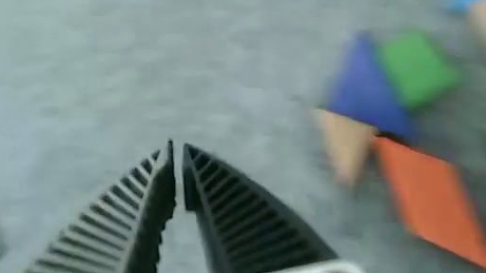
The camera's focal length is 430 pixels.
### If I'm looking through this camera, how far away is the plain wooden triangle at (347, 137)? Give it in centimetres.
22.5 cm

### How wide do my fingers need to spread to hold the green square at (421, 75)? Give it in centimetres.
2.8 cm

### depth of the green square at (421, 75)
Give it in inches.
8.7 in

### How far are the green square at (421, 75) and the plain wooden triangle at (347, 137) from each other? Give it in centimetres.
4.9 cm

